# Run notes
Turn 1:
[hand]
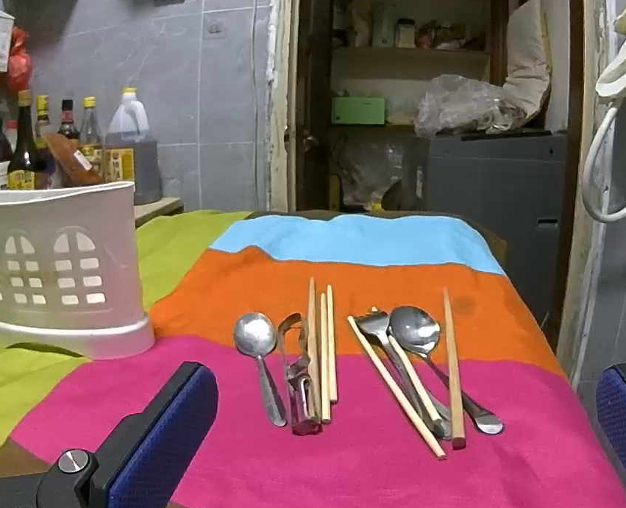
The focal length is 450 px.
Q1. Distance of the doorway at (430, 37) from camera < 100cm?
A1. nope

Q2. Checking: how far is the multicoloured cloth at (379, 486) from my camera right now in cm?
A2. Maybe 19.6cm.

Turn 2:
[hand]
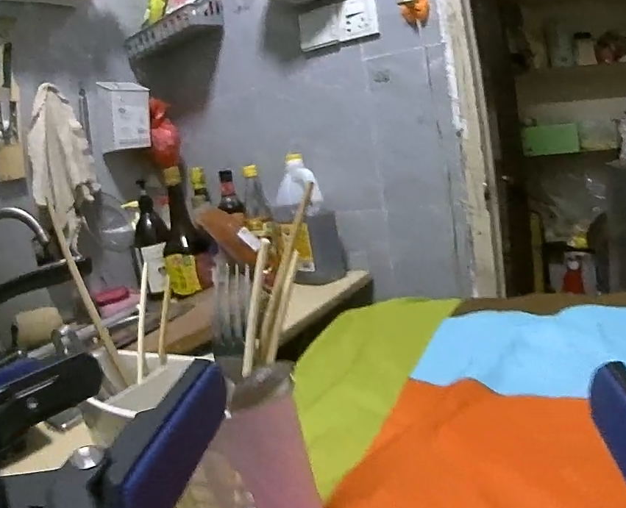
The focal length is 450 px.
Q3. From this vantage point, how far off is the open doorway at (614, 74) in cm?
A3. About 154.4cm from the camera.

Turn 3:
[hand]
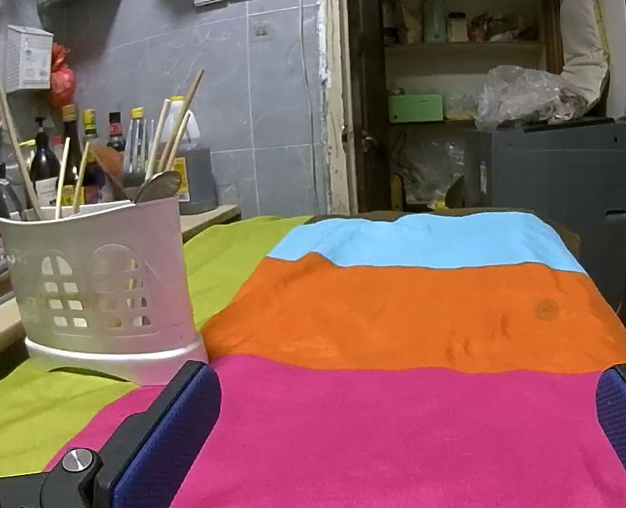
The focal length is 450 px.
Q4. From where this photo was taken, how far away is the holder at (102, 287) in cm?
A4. 29.8cm or so.

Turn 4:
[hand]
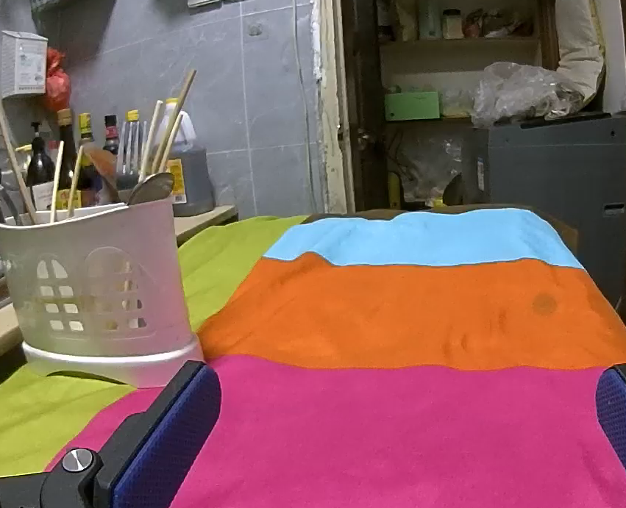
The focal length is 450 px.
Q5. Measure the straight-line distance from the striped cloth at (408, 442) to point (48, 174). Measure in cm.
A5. approx 99.0cm

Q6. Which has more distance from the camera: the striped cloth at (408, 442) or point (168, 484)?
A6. The striped cloth at (408, 442).

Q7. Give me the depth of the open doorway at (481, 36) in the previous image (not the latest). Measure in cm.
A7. Close to 186.5cm.

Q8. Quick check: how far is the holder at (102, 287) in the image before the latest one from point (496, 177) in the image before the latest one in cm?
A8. Close to 111.7cm.

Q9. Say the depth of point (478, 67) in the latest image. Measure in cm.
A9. Roughly 193.0cm from the viewpoint.

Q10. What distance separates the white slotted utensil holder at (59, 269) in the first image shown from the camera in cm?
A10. Somewhere near 31.0cm.

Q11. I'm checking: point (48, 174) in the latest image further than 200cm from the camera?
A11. nope

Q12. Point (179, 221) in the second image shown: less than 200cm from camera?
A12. yep

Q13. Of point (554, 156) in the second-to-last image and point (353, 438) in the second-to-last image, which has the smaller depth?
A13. Should be point (353, 438) in the second-to-last image.

